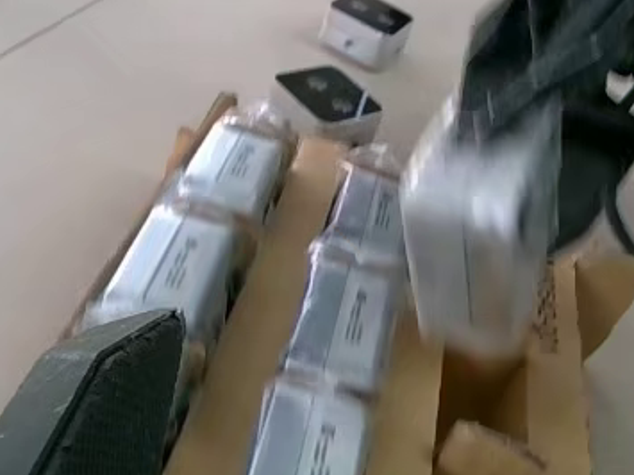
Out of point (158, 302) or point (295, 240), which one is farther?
point (295, 240)

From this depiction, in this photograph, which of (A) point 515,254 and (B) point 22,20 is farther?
(B) point 22,20

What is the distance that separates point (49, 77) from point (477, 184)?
237 mm

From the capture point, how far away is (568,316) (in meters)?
0.22

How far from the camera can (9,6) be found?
33.9 cm

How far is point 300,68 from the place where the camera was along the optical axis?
0.37 metres

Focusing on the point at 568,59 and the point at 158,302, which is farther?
the point at 158,302

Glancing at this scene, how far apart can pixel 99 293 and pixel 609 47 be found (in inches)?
5.16

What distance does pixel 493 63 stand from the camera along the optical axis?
0.14 meters

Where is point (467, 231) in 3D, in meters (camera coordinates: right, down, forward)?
(0.026, -0.001, 0.123)

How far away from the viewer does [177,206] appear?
20.3 centimetres

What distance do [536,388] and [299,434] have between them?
0.08 metres

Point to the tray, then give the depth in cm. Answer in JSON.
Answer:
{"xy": [495, 463], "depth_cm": 17.1}

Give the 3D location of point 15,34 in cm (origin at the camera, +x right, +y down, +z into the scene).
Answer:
(-13.2, -8.9, 32.3)

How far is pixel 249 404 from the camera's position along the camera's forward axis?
17.2 cm

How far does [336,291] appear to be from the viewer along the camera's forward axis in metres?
0.19

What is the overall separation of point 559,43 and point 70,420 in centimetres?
11.1

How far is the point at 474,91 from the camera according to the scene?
0.14 metres
